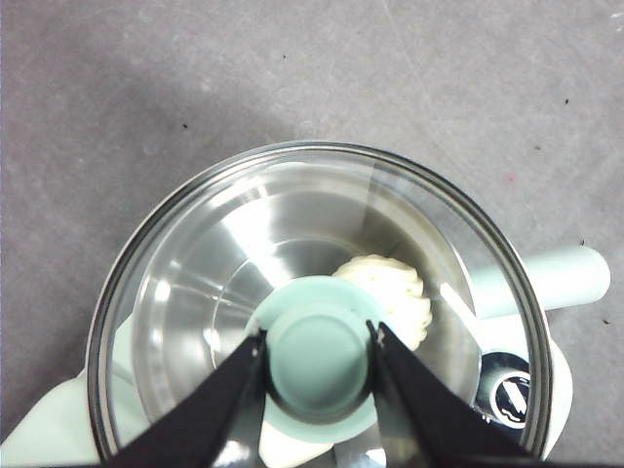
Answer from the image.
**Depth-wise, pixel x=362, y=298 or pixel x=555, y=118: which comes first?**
pixel x=362, y=298

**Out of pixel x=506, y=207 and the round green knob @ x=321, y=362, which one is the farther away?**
pixel x=506, y=207

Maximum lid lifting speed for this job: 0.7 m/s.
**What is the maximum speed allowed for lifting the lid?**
0.7 m/s

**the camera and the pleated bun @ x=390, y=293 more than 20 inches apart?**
Nope.

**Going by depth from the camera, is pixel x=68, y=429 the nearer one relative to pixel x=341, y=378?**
Nope.

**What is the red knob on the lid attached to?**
The knob is pale green, not red; it's on a clear lid.

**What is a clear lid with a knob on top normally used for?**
It covers a pot or pan to keep heat and steam in while letting you see the food.

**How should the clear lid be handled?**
Grip it firmly by the knob and set it down gently.

